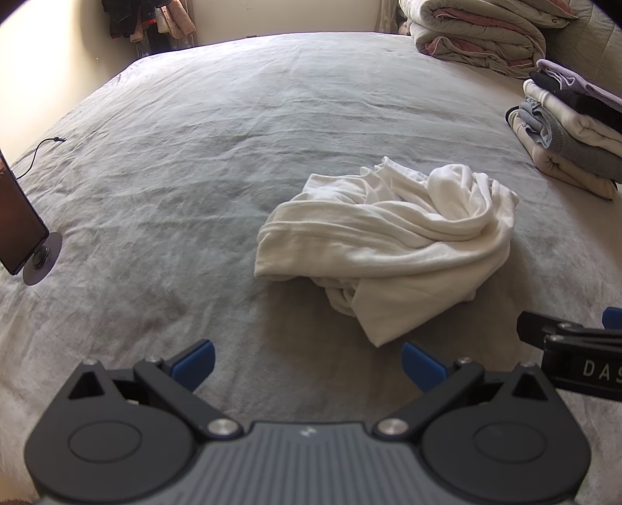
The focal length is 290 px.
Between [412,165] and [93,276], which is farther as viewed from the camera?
[412,165]

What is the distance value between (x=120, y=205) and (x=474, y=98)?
685mm

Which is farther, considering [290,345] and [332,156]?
[332,156]

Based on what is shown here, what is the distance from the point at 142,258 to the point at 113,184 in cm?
18.3

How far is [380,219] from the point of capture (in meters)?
0.194

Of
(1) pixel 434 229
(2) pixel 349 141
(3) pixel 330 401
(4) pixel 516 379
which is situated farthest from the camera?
(2) pixel 349 141

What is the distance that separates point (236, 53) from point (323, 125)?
0.777 metres

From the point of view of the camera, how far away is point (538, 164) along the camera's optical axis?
1.029 ft

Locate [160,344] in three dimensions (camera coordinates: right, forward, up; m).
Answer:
(-0.111, 0.196, -0.053)

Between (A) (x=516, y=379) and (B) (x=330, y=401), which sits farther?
(B) (x=330, y=401)

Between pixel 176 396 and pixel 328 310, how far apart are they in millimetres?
149

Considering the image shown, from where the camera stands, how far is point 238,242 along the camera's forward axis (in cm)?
24.9

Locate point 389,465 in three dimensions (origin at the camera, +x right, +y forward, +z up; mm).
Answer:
(16, 47, -39)

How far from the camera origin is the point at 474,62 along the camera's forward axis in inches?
26.68

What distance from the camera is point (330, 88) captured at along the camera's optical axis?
18.85 inches

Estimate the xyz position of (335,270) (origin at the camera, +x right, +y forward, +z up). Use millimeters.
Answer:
(18, 187, 2)

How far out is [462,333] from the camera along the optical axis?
0.621ft

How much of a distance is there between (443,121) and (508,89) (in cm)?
47.0

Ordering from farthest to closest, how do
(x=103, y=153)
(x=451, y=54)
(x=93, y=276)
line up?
(x=451, y=54) > (x=103, y=153) > (x=93, y=276)

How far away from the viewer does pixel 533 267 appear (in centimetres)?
21.6

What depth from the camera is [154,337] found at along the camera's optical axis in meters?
0.199

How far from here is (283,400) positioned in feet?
0.567

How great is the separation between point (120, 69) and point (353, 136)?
2.568 m
